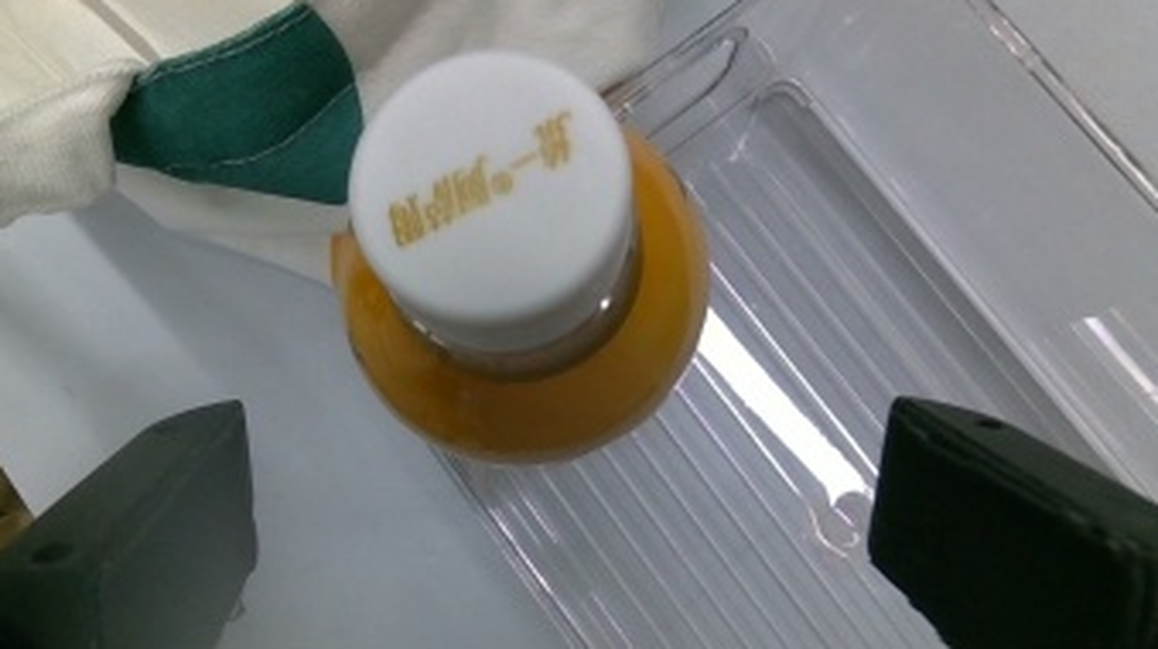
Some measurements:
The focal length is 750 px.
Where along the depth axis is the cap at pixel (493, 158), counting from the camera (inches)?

Approximately 3.0 in

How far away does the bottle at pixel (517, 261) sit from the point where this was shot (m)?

Approximately 0.075 m

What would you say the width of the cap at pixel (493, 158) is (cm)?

Approximately 2.9 cm

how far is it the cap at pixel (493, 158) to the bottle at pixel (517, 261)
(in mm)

Approximately 11 mm

